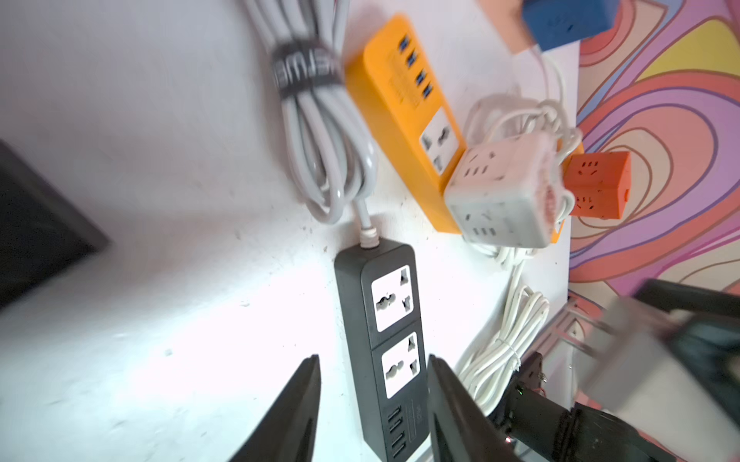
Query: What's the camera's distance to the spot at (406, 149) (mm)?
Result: About 178 millimeters from the camera.
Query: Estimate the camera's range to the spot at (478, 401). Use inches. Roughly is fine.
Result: 11 inches.
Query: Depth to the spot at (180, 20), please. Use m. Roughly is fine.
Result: I'd estimate 0.12 meters.
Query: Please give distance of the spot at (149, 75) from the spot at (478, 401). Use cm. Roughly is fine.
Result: That's roughly 36 centimeters.
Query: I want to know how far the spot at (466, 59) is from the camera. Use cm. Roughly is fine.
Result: It's 25 centimeters away.
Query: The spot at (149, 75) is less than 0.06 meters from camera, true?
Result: No.
